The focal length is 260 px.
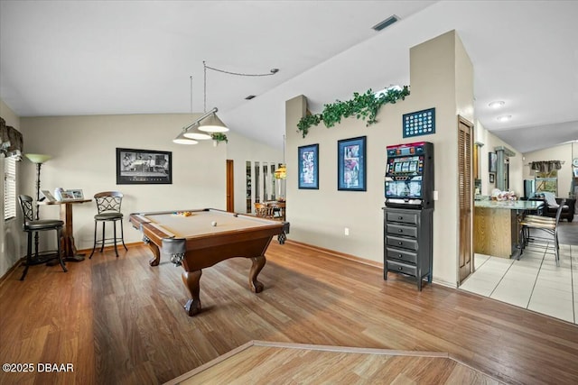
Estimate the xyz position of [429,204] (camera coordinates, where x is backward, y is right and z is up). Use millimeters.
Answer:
(-3215, 1714, -143)

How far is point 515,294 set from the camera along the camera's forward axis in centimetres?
291

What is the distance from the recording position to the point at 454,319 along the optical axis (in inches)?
94.7

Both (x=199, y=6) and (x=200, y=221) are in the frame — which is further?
(x=200, y=221)

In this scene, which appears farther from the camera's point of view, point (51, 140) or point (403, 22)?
point (51, 140)

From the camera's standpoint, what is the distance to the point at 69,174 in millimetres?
4852

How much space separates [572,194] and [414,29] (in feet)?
40.6

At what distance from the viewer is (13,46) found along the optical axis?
2.46m

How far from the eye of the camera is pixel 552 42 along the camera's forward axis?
10.3 ft

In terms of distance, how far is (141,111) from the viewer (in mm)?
5305

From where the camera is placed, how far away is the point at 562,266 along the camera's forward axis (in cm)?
385

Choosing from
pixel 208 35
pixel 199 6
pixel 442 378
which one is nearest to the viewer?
pixel 442 378

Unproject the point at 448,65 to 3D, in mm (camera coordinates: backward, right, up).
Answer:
(-3094, 1872, 1495)

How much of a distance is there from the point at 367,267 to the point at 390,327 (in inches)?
66.1

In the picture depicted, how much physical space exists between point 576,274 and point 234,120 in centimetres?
757

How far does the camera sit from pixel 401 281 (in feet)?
10.9

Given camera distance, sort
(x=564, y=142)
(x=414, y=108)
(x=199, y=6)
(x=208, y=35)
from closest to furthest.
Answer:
(x=199, y=6) < (x=208, y=35) < (x=414, y=108) < (x=564, y=142)

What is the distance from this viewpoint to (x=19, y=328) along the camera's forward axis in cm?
228

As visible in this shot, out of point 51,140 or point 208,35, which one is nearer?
point 208,35

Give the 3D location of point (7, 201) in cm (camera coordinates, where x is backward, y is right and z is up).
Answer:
(-387, -413, -13)

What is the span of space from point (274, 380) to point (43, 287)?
10.7ft

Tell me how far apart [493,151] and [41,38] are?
30.8 ft

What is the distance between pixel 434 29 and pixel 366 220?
260 cm
